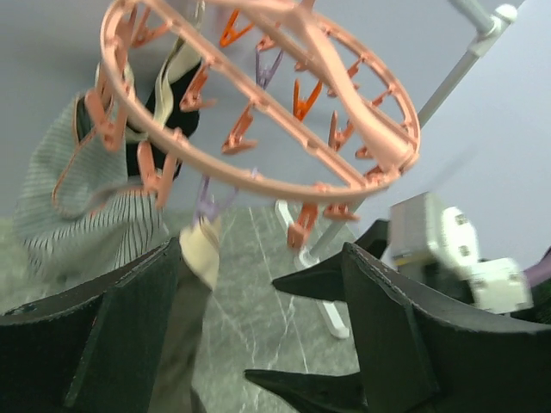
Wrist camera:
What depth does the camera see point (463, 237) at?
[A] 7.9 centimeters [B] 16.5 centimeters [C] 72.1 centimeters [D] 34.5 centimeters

[B] 16.5 centimeters

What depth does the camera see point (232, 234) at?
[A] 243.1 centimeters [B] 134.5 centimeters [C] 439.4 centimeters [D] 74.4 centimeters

[D] 74.4 centimeters

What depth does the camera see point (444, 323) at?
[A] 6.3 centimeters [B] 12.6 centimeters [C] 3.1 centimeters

[A] 6.3 centimeters

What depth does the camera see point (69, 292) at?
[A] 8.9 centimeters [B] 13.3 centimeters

[A] 8.9 centimeters

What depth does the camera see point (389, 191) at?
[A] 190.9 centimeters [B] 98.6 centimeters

[B] 98.6 centimeters

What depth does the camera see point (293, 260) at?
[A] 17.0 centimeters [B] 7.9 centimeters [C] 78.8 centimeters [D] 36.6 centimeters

[C] 78.8 centimeters

